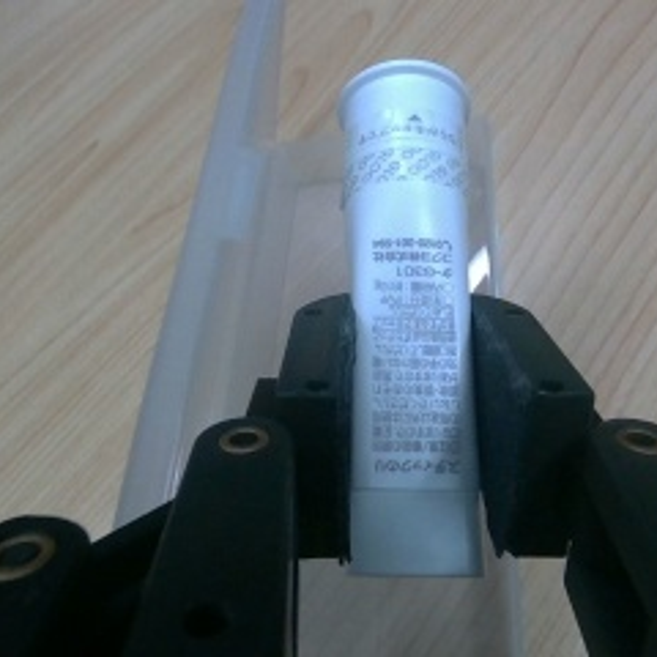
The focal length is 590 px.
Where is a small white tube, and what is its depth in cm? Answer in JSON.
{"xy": [403, 102], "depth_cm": 11.3}
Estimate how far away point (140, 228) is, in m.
0.222
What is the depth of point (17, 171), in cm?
25.7
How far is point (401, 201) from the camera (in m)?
0.104
